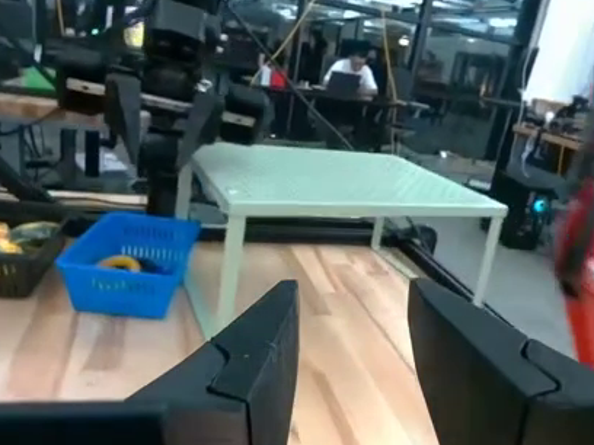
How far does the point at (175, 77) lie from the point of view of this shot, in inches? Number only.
17.7
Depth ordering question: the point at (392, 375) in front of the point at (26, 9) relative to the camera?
Yes.
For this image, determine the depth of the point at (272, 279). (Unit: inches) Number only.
23.7
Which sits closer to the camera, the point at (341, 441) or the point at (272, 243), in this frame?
point at (341, 441)
